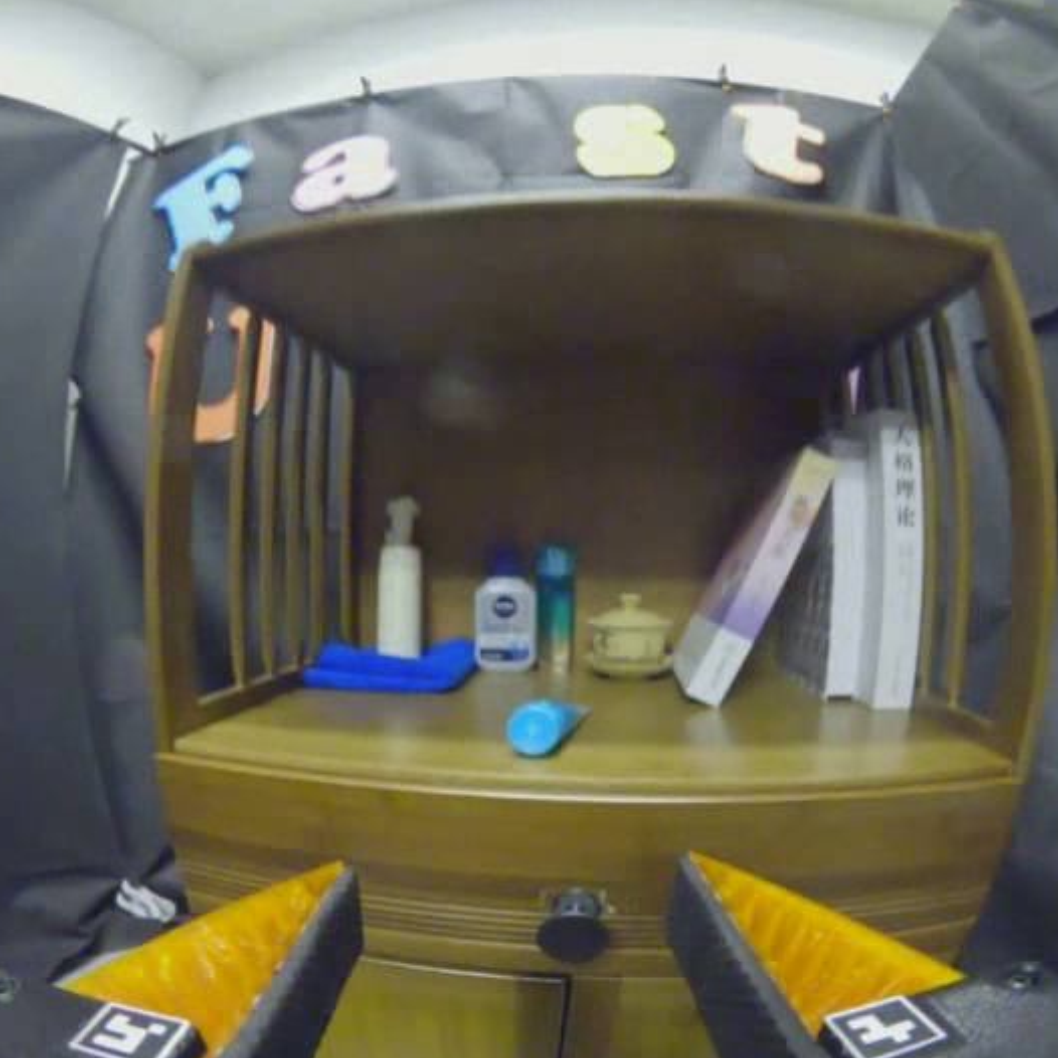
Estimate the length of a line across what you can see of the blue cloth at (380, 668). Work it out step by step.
Real size ≈ 15.4 cm
Opposite edges: (304, 672), (475, 664)
Size in pixels = √((475 - 304)² + (672 - 664)²) = 171 px
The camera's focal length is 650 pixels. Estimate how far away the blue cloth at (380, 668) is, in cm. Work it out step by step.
Depth = focal length · real size / size in pixels = 650 · 15.4 / 171 = 58.5 cm
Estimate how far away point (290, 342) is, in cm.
52.1
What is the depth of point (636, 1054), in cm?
31.9
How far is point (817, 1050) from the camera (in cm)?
6.1
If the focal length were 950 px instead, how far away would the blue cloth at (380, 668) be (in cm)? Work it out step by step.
Depth = focal length · real size / size in pixels = 950 · 15.4 / 171 = 85.6 cm
